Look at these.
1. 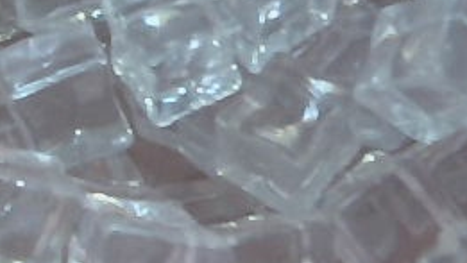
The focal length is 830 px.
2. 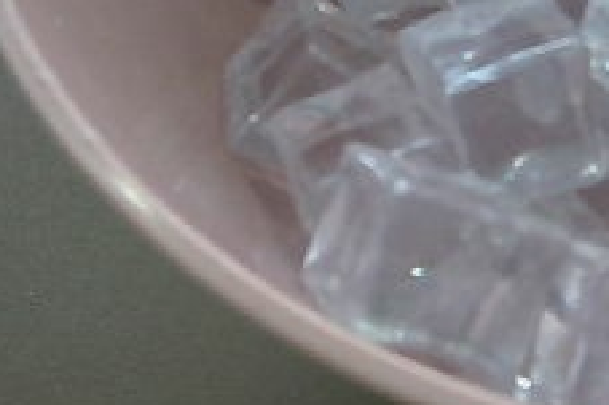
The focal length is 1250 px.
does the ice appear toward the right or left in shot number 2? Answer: right
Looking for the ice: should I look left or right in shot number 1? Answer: left
